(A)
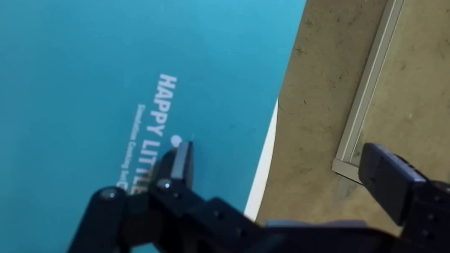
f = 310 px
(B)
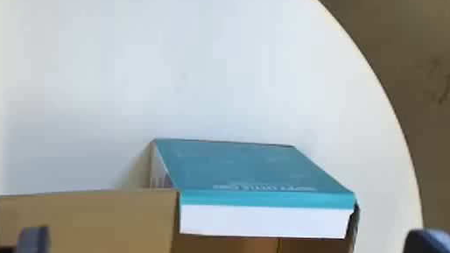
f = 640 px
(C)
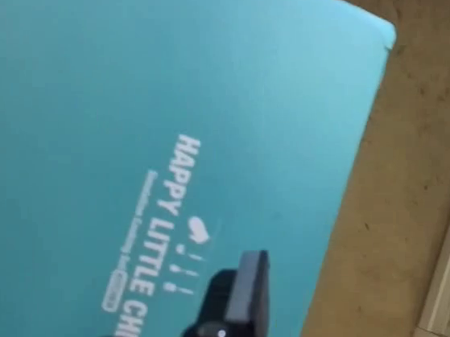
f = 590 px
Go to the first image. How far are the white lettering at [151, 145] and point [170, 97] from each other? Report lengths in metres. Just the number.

0.027

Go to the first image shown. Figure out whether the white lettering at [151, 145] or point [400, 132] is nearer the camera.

white lettering at [151, 145]

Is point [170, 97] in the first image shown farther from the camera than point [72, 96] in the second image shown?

no

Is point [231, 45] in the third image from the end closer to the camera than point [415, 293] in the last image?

yes

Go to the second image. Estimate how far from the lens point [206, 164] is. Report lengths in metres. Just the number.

0.595

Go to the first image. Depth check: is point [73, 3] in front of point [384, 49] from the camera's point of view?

yes

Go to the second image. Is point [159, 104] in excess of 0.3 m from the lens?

yes

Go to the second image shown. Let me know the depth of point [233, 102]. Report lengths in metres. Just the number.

0.683

